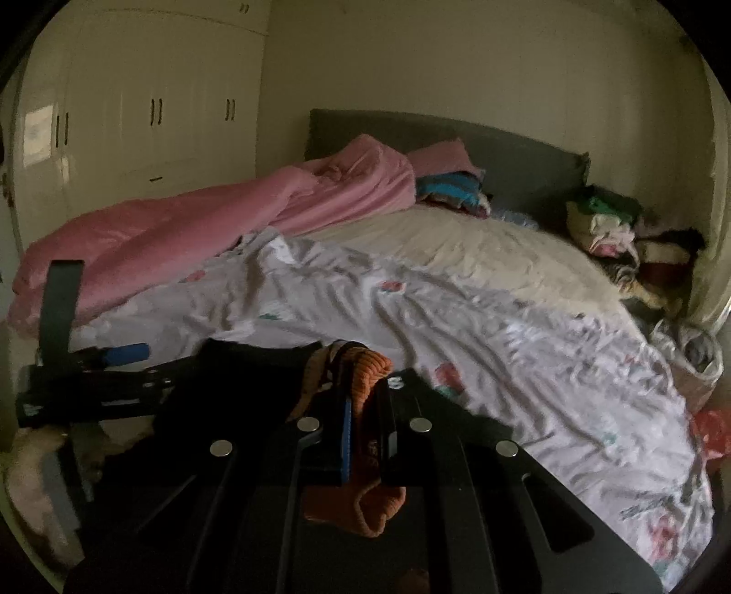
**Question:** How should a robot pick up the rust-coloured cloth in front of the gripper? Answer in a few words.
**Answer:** Pinch a fold and lift gently

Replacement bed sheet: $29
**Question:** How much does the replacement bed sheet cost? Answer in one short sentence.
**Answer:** The replacement bed sheet costs $29.

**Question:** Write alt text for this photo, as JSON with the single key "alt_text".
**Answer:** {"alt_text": "A gripper over dark and rust-coloured cloth beside a bed with a floral sheet, with white cupboards behind"}

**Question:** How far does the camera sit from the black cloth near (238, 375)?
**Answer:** I'd estimate 0.31 m.

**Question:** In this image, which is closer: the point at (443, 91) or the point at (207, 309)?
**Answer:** The point at (207, 309) is closest.

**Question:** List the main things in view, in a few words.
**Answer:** Bed, patterned sheet, pink fabric, cupboards, piled clothes, gripper

